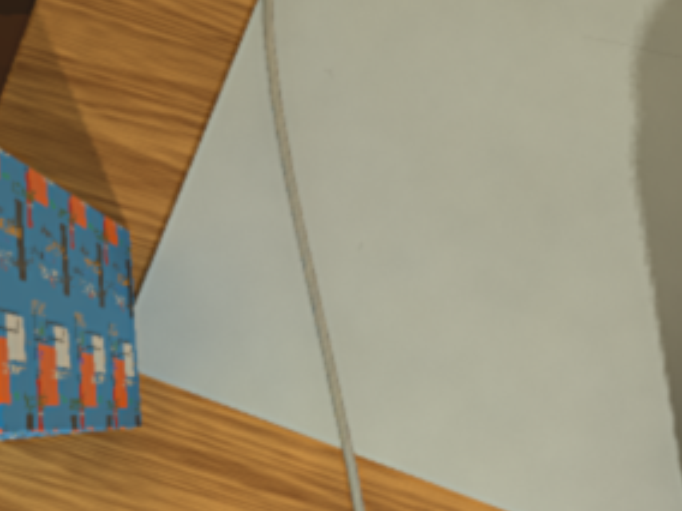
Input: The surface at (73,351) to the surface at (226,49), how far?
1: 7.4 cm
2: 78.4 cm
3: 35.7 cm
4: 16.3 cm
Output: 4
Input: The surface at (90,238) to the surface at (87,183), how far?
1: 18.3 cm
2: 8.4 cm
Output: 2
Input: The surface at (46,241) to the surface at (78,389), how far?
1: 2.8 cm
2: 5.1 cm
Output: 2
